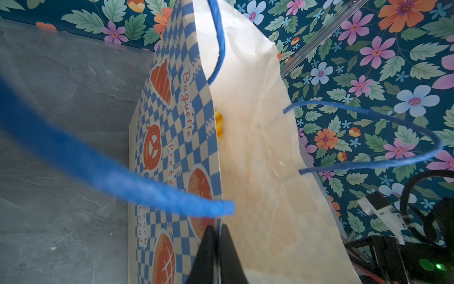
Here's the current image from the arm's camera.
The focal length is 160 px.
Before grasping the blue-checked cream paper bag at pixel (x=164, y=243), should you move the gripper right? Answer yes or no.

no

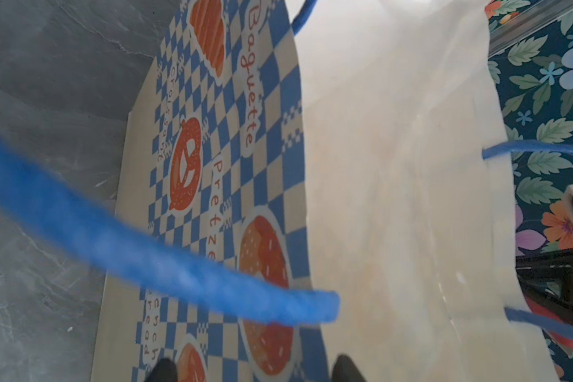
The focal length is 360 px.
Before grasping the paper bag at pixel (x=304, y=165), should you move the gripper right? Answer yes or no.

yes

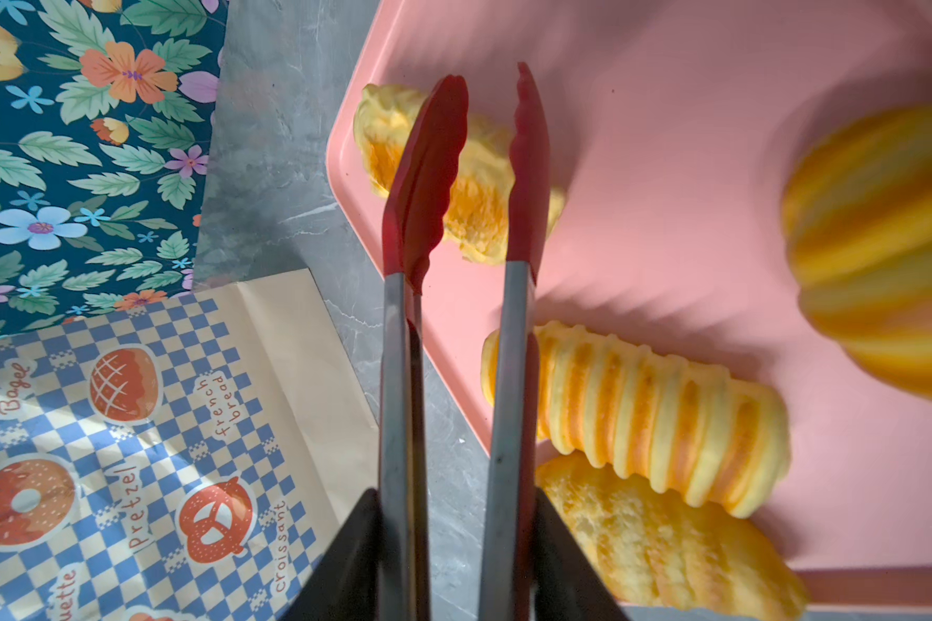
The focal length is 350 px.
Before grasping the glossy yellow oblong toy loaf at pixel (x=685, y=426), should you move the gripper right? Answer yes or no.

yes

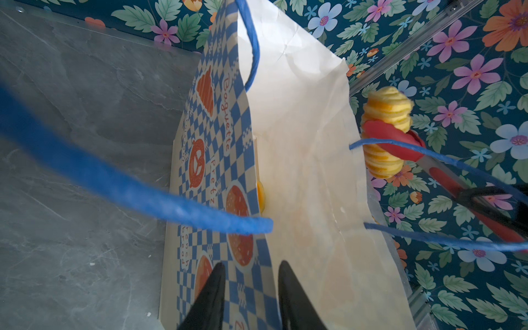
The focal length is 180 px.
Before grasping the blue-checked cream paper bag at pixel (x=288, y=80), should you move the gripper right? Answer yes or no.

yes

